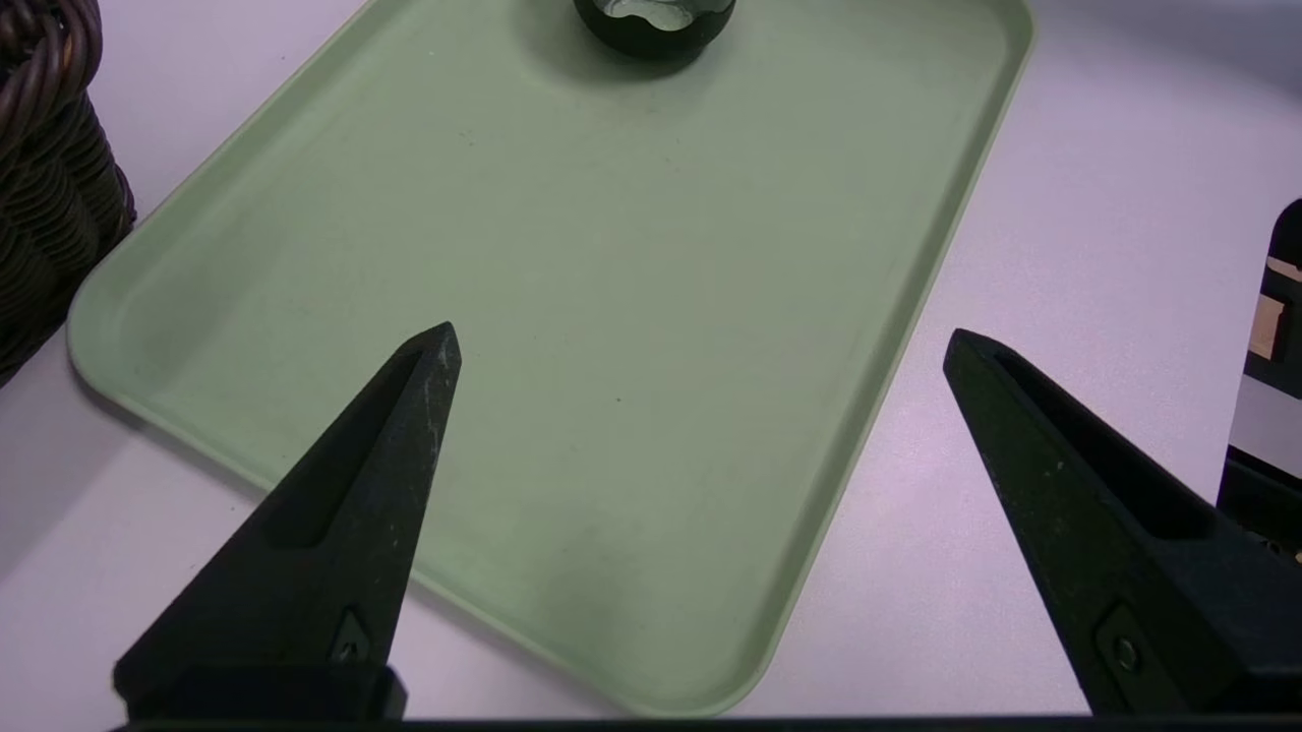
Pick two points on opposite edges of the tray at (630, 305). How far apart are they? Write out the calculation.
Physical size ≈ 27.2 cm
Edge pixels: (259, 110), (888, 382)
Apparent size = √((888 − 259)² + (382 − 110)²) = 685 px
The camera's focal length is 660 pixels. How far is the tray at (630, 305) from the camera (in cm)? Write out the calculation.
Distance from the camera = focal length × physical size / apparent size = 660 × 27.2 / 685 = 26.2 cm
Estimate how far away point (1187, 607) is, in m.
0.067
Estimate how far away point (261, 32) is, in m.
0.286
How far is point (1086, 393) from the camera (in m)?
0.271
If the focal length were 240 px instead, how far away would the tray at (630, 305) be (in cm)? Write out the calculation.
Distance from the camera = focal length × physical size / apparent size = 240 × 27.2 / 685 = 9.5 cm
